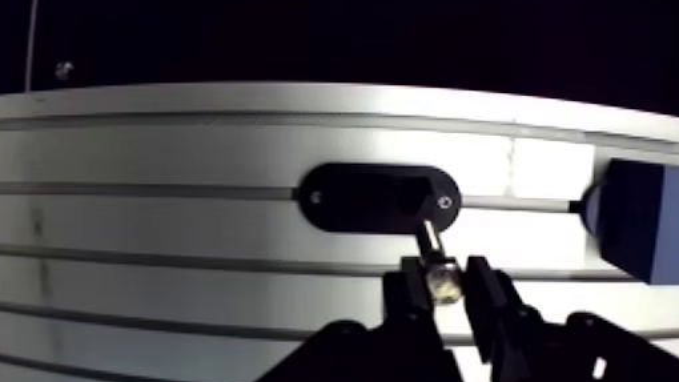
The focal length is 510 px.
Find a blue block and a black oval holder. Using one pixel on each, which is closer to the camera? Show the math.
Blue block: pixel (665, 221), depth ≈ 26.7 cm
Black oval holder: pixel (372, 196), depth ≈ 31.8 cm
Depths: 26.7 < 31.8
Answer: blue block
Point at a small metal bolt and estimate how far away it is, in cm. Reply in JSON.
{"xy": [436, 254], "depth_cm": 18.5}
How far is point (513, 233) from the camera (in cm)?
34.0
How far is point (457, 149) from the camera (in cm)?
32.9
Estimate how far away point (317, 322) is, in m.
0.351
